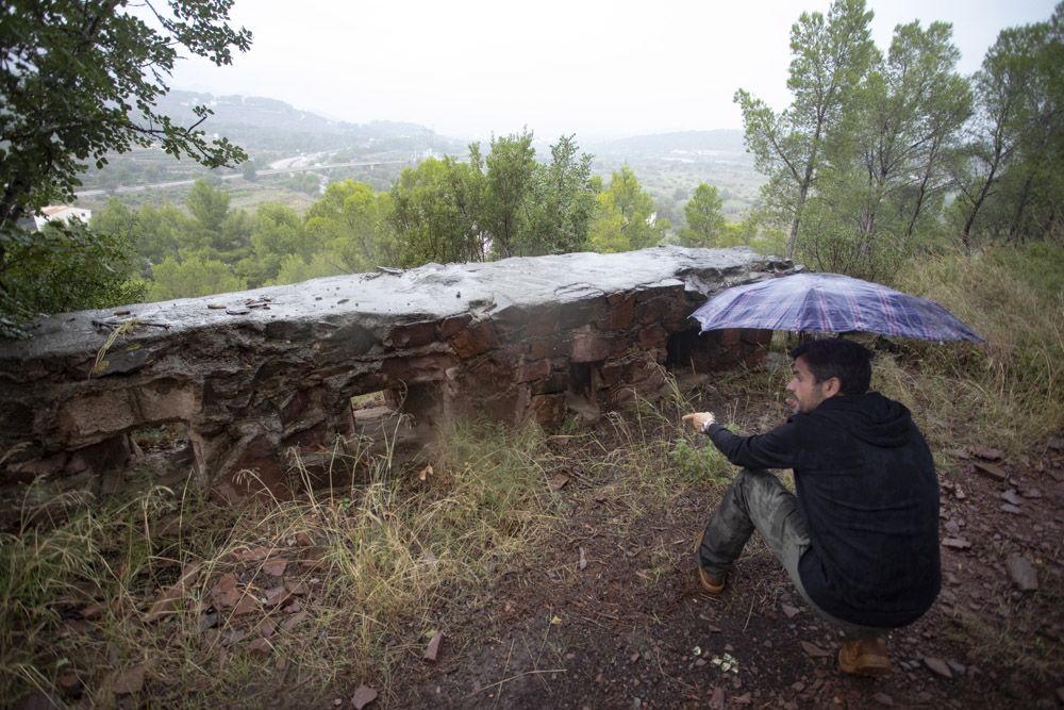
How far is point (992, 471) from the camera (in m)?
3.06
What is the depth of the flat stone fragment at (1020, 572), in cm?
237.1
